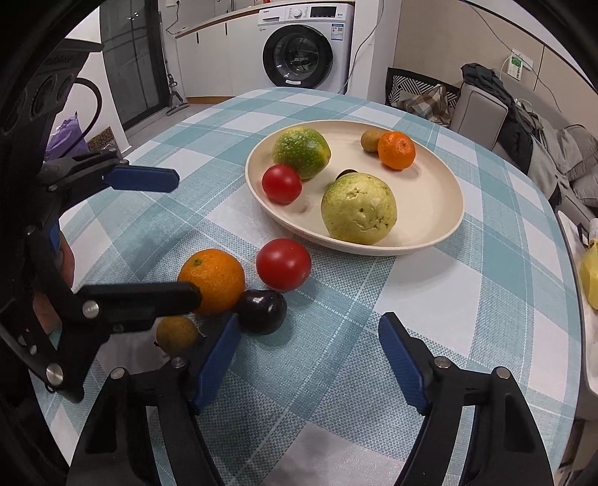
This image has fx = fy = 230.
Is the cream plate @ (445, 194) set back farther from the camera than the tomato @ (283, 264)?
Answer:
yes
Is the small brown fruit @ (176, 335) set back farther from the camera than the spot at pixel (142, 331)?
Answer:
yes
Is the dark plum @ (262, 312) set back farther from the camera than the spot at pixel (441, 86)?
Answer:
no
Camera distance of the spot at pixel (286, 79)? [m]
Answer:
Its depth is about 1.095 m.
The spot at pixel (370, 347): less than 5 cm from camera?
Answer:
no
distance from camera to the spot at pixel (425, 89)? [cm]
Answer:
It's 113.3 cm away.
